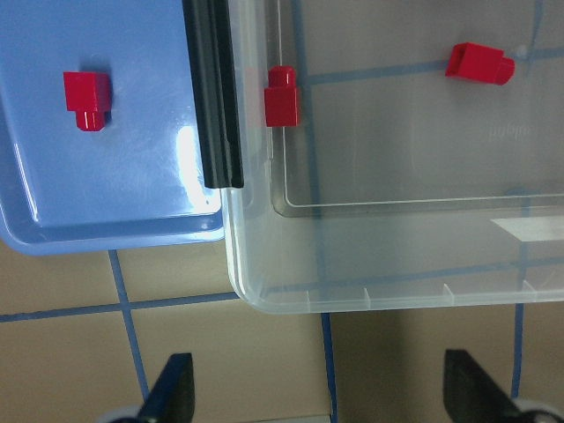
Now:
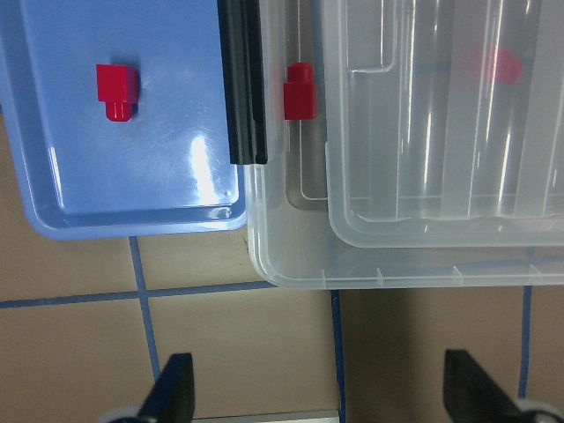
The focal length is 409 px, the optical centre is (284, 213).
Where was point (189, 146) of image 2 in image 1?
[167, 154]
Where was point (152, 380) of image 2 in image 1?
[139, 391]
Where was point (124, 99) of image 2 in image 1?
[95, 107]
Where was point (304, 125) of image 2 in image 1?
[288, 129]
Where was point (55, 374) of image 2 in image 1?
[38, 388]
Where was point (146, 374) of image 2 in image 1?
[133, 385]
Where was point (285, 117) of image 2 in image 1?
[267, 125]
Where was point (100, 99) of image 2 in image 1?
[69, 108]
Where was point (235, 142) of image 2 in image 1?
[209, 164]
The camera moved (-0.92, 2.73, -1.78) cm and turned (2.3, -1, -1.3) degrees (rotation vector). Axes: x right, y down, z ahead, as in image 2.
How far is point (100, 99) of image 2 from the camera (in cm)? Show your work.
In image 1: (69, 108)
Lens distortion: small
With the camera's turn undone = (69, 108) rotated by (-2.3, 1, 1.3) degrees = (82, 122)
Parallax in y = 122 - 99 = 23 px
Pixels from centre = 122 - 213 = -91 px
Depth = (focal length · move down - pixels from centre · move ahead) / parallax = (409 · 2.73 - (-91) · (-1.78)) / 23 = (1116.57 - 161.98) / 23 = 954.59 / 23 = 41.5 cm
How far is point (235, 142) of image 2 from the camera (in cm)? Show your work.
In image 1: (209, 164)
Lens distortion: small
With the camera's turn undone = (209, 164) rotated by (-2.3, 1, 1.3) degrees = (218, 179)
Parallax in y = 179 - 142 = 37 px
Pixels from centre = 179 - 213 = -34 px
Depth = (focal length · move down - pixels from centre · move ahead) / parallax = (409 · 2.73 - (-34) · (-1.78)) / 37 = (1116.57 - 60.52) / 37 = 1056.05 / 37 = 28.5 cm
